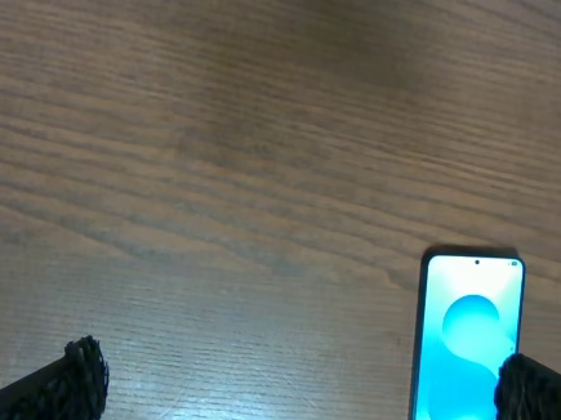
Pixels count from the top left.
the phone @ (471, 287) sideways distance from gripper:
right by 118mm
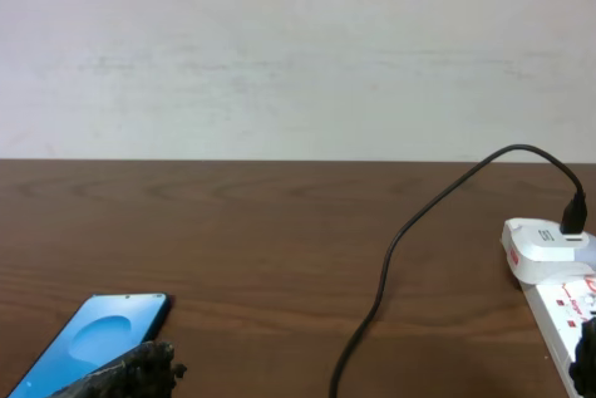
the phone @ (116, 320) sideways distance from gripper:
left by 199mm
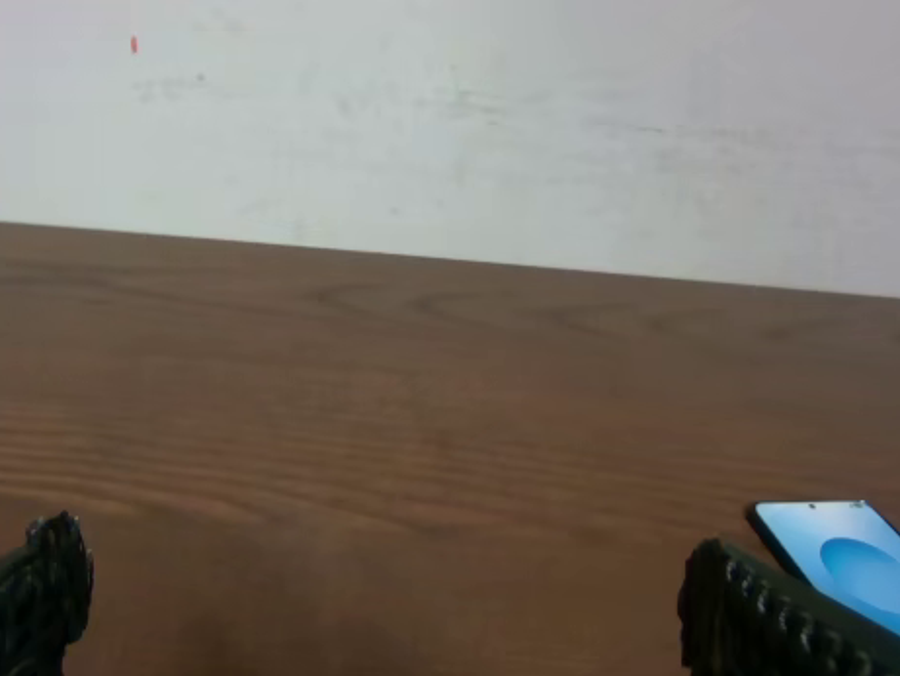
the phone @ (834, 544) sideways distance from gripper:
right by 233mm
